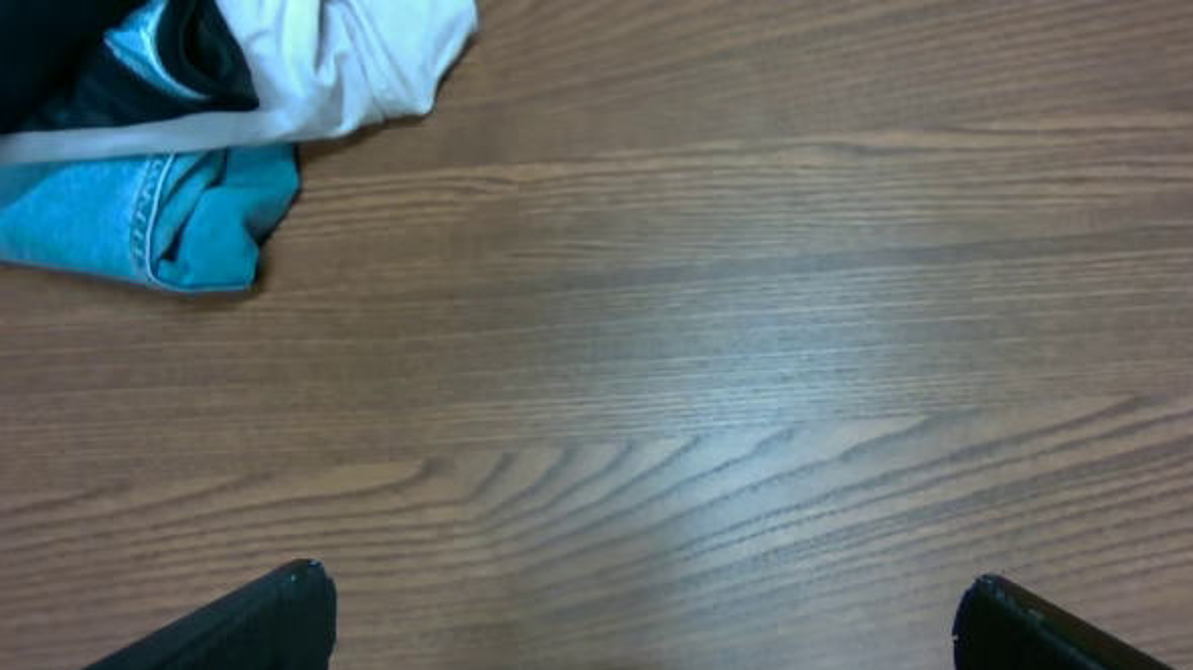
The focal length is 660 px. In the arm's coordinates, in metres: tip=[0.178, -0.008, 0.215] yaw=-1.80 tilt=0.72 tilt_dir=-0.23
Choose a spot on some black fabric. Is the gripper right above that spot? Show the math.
Black fabric: at (110, 98)
Going straight down, the gripper lands at: (646, 560)
Error right in the image ≈ -0.248 m
Error up in the image ≈ 0.203 m
Image right, in the arm's axes = (cos(yaw), sin(yaw)) = (cos(-1.80), sin(-1.80)) = (-0.227, -0.974)
Image up, in the arm's axes = (-sin(yaw), cos(yaw)) = (0.974, -0.227)
Move = error right × image right + error up × image up = -0.248 × (-0.227, -0.974) + 0.203 × (0.974, -0.227) = (0.254, 0.195) m
Goal = tip + move = (0.178, -0.008) + (0.254, 0.195) = (0.432, 0.187) m
Distance to move = √(0.254² + 0.195²) = 0.320 m
Lined up (within 0.02 m)? 0.320 ≥ 0.02, so no
